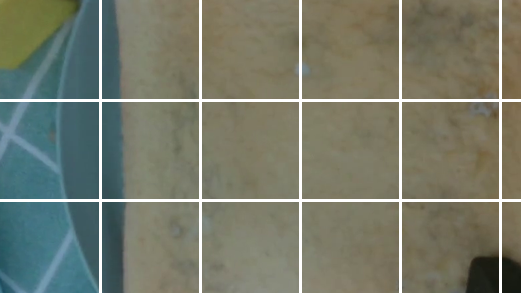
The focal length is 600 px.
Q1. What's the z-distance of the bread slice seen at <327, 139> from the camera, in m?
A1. 0.128

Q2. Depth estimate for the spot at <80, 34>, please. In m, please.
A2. 0.195

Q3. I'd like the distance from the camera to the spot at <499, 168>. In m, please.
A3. 0.114

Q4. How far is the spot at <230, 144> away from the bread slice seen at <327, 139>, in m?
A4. 0.023

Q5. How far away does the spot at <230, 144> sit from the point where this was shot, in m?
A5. 0.137

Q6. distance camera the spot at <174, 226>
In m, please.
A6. 0.145

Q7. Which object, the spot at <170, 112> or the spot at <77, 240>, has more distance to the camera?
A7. spot at <77, 240>

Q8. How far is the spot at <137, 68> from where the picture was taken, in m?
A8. 0.143

